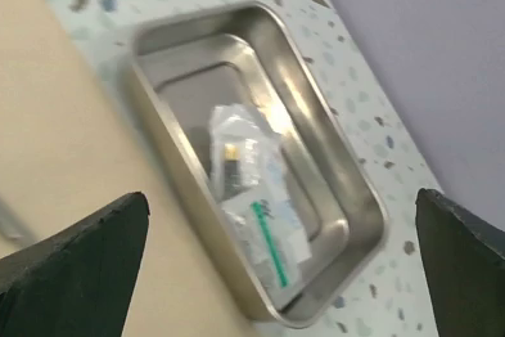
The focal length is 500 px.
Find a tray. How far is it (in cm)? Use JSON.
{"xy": [201, 61], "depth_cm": 42.5}
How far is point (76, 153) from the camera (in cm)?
32.2
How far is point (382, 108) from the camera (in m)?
0.579
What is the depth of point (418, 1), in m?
0.542
